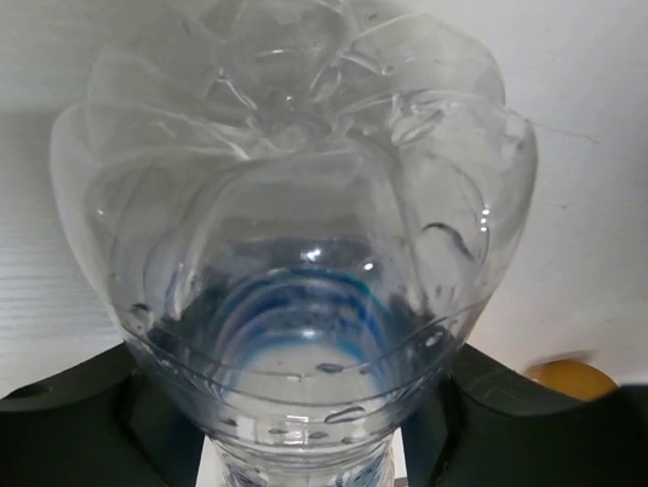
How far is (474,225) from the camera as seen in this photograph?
14.8cm

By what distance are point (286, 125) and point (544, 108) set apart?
0.066 meters

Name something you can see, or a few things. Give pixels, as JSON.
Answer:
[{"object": "clear bottle", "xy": [296, 271]}]

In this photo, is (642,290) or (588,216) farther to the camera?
(642,290)

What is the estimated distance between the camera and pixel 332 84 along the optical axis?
104mm

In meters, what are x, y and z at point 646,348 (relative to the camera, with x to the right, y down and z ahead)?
(0.179, 0.058, 0.261)

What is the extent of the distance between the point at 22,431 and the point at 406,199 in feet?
0.346

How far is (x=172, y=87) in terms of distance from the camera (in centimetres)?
9.8

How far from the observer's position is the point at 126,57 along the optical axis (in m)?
0.091

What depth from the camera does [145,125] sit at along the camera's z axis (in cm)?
10.2

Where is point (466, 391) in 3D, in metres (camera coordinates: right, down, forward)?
(0.022, 0.023, 0.074)

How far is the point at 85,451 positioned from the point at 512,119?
116 millimetres

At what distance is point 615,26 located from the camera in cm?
10.8

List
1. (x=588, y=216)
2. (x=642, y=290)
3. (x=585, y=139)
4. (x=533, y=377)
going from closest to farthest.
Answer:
1. (x=585, y=139)
2. (x=588, y=216)
3. (x=642, y=290)
4. (x=533, y=377)

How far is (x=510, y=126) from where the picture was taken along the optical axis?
0.123 metres

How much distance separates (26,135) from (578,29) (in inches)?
4.80

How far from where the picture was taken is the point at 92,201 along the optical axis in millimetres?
113
